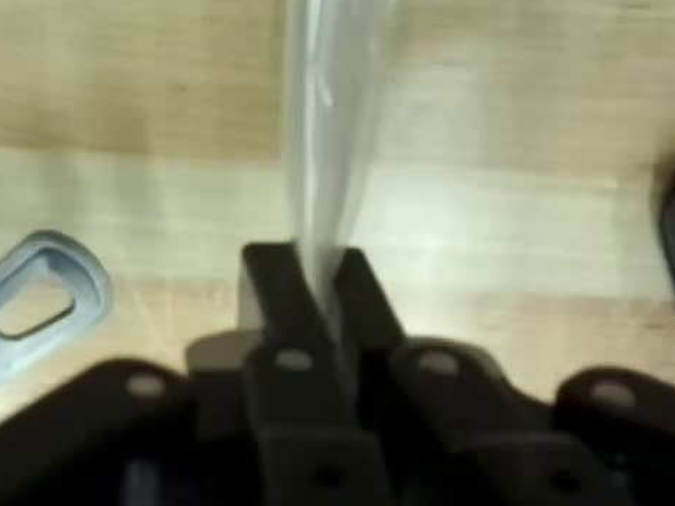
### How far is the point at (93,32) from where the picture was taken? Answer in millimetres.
179

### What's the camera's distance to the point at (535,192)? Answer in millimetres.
207

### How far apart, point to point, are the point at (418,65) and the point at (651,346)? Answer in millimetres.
79

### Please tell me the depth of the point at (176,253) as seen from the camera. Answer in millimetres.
204

